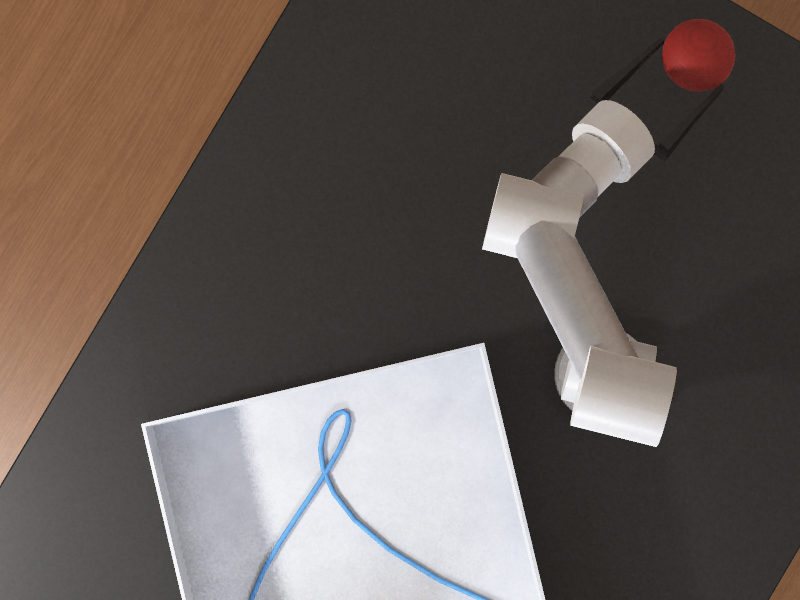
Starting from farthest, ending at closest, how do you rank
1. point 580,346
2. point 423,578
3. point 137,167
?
point 137,167
point 423,578
point 580,346

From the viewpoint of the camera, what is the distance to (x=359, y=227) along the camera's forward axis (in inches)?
153.19

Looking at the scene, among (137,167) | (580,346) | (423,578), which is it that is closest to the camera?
(580,346)

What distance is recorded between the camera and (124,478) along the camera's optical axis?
3.881 m

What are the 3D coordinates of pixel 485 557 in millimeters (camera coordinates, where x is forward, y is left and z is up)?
(3875, -100, -301)

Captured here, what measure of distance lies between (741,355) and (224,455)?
2.022 ft

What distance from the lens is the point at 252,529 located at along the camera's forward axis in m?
3.876

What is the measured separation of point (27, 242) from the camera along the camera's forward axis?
15.738ft

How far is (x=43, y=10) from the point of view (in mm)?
4808

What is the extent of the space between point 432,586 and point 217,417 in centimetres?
31.9

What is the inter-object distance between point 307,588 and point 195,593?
0.131 metres

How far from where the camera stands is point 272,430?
12.730 feet

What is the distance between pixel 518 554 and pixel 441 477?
127mm

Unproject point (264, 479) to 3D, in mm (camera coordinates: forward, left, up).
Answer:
(3878, 158, -210)

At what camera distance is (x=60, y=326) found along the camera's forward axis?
15.725ft

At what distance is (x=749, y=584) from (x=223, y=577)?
614mm

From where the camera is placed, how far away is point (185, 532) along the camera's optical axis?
387.6 centimetres

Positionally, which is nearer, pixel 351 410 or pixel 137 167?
pixel 351 410

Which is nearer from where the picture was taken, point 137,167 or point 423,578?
point 423,578

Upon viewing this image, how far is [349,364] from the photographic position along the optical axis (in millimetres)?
3886

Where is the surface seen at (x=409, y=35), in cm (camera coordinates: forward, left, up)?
(389.8, -1.1, 31.1)

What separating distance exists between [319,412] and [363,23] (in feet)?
1.508
